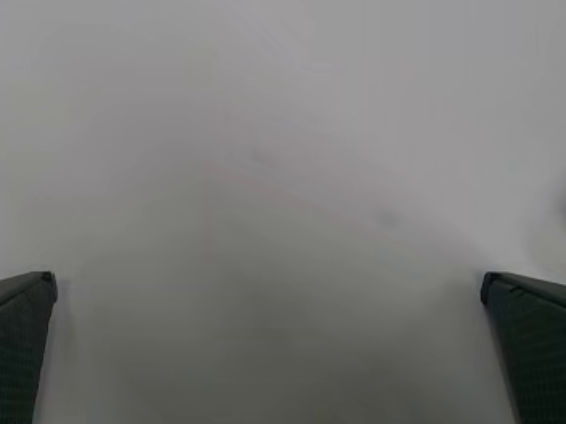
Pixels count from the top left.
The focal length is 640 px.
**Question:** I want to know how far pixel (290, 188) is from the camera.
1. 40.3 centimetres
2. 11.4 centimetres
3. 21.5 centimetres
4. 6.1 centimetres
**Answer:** 2

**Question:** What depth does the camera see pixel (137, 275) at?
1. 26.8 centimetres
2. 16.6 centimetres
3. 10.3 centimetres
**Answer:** 3

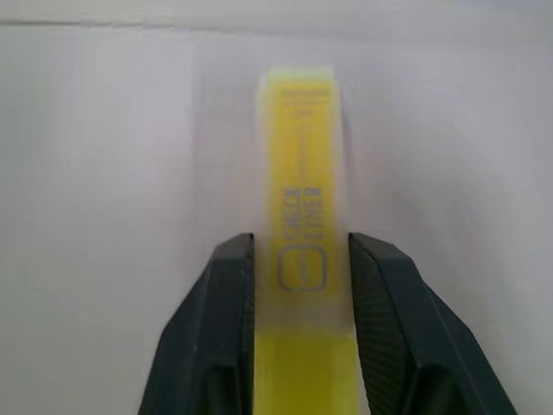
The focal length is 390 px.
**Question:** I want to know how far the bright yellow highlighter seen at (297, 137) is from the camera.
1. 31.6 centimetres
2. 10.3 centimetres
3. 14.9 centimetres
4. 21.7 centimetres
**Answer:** 2

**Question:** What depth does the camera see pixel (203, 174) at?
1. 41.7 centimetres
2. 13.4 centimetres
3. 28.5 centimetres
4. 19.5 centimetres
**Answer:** 2

